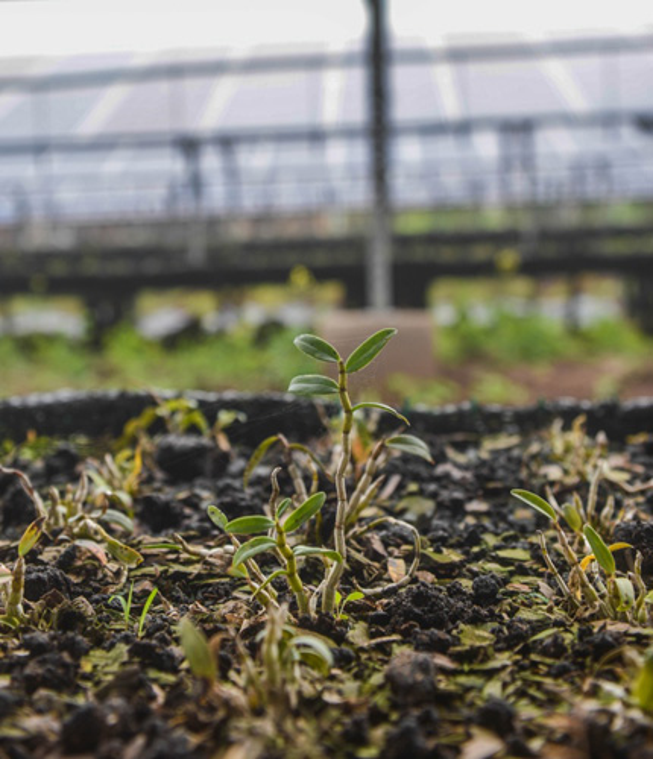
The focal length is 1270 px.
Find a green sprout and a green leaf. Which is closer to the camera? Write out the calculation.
Green sprout: pixel (309, 504), depth ≈ 47.5 cm
Green leaf: pixel (198, 651), depth ≈ 41.5 cm
Compare the depths: 41.5 < 47.5
Closer: green leaf
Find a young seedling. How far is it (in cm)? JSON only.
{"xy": [347, 434], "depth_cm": 49.9}
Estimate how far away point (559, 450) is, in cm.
71.8
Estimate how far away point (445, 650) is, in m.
0.472
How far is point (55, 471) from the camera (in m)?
0.721
